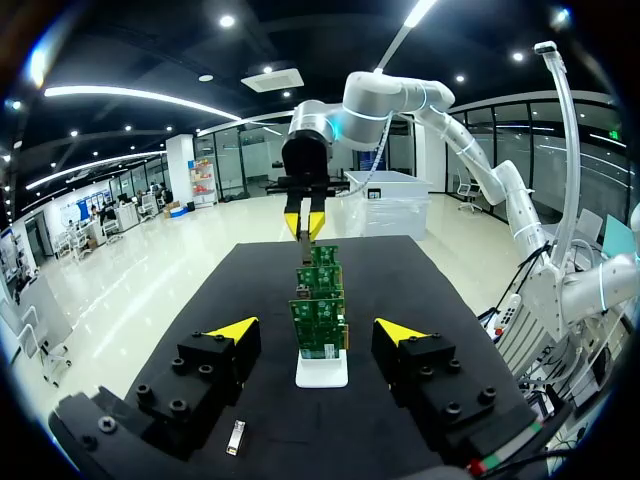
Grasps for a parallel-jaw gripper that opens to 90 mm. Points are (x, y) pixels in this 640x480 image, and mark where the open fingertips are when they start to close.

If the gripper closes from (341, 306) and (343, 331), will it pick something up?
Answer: Yes

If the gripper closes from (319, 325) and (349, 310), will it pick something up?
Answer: No

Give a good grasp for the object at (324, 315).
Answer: [[287, 314], [348, 311]]

